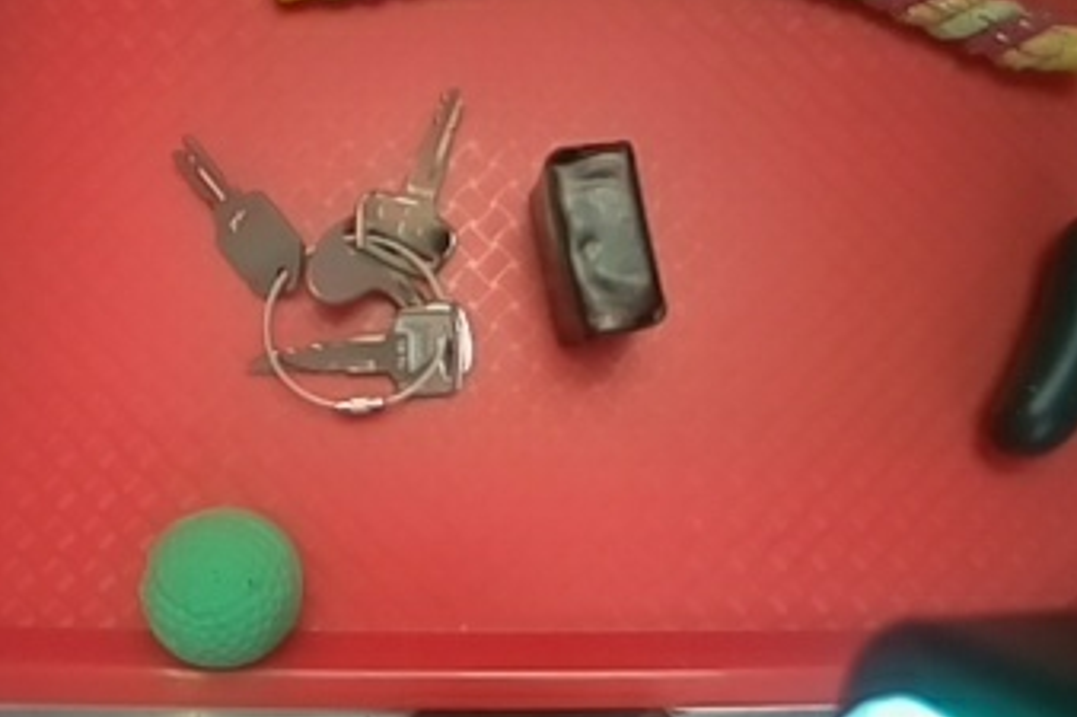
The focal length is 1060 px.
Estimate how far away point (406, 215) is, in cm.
29.7
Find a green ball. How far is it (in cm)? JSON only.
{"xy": [221, 584], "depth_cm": 27.2}
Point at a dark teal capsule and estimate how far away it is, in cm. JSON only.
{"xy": [1065, 336], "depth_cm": 28.5}
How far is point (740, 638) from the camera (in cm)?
29.2
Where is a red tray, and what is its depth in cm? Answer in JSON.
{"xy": [1, 14], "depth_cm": 30.8}
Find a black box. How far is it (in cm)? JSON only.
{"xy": [603, 234], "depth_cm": 26.3}
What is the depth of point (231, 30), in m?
0.307
